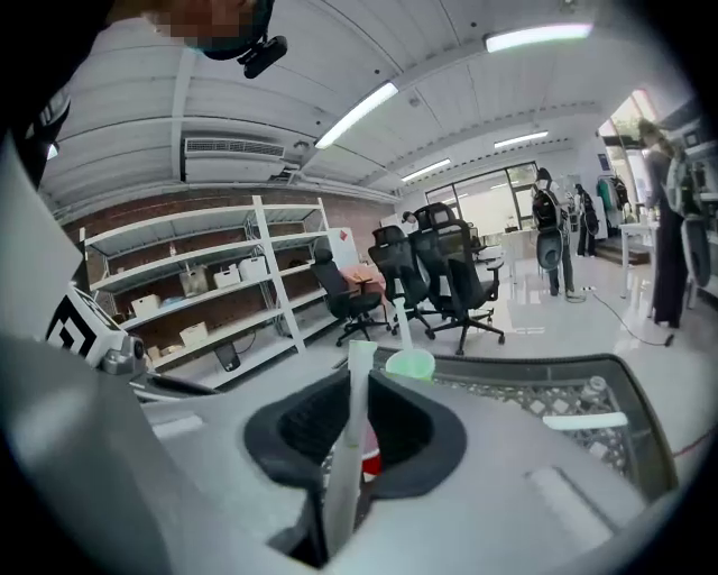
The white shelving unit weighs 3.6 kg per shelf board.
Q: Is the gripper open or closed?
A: I can't tell for sure whether the gripper is open or closed from this view.
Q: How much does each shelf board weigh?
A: Each shelf board weighs 3.6 kg.
Q: Measure how far the spot at (227, 199) and the green cup at (411, 365) are from each other. (Unit: feet)
A: ~9.9 feet
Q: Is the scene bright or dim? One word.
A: Bright
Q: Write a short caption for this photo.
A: Fisheye view of a robotics workspace
